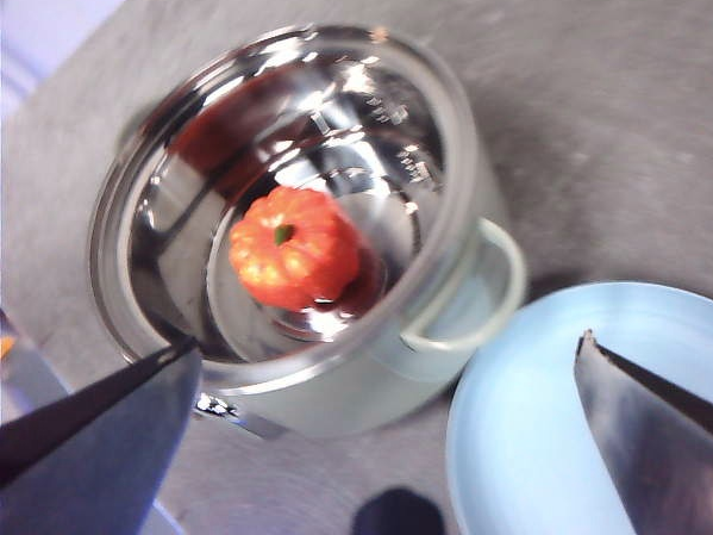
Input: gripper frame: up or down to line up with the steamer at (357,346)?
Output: down
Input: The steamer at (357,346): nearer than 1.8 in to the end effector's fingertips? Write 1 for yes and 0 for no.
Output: 0
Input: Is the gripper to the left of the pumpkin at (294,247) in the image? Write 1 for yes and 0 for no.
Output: 0
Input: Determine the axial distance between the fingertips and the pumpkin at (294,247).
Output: 0.180 m
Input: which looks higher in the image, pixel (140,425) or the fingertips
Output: the fingertips
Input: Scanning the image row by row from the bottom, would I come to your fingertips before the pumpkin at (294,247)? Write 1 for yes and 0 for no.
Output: 1
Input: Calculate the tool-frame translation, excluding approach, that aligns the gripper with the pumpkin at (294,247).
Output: 0.056 m to the left, then 0.042 m down
